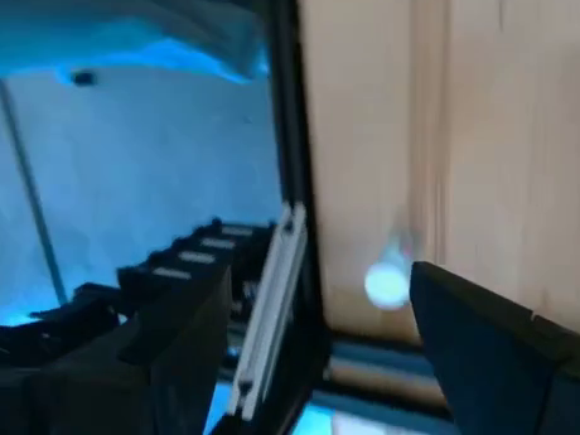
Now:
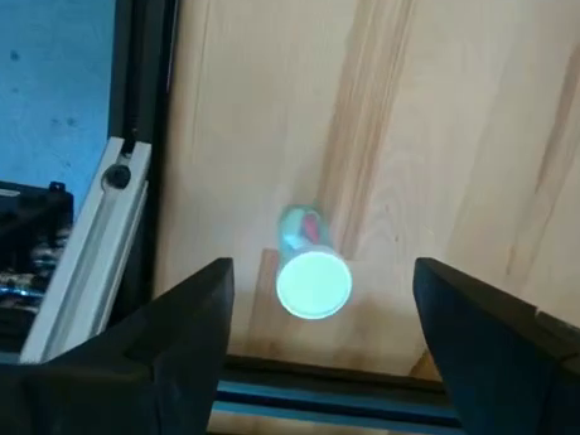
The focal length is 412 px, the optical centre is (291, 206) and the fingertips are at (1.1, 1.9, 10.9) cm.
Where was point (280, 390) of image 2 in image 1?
[401, 356]
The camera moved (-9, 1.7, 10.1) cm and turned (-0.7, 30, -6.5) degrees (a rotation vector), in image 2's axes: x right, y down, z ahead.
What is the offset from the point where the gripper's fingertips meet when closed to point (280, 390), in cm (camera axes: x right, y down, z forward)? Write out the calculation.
Match in image 1: (401, 356)
Lens distortion: small
Corrected for the turn = (401, 356) rotated by (0.7, -30, 6.5) degrees = (163, 351)
Disparity in x = 163 − 280 = -117 px
Pixels from centre = 163 − 291 = -128 px
Depth = (focal length × move right − pixels from centre × move ahead) ÷ disparity = (412 × (-9) − (-128) × 10.1) ÷ (-117) = (-3708 − (-1292.8)) ÷ (-117) = -2415.2 ÷ (-117) = 20.6 cm
Right of the camera = (x − centre x) × depth ÷ focal length = (280 − 291) × 20.6 ÷ 412 = -0.6 cm
Down from the camera = (y − centre y) × depth ÷ focal length = (390 − 206) × 20.6 ÷ 412 = 9.2 cm
From the fingertips = (right, down, depth) − fingertips = (-0.6, 9.2, 20.6) − (1.1, 1.9, 10.9) = (-1.7, 7.3, 9.7) cm
Would closing now pinch that exact spot? no
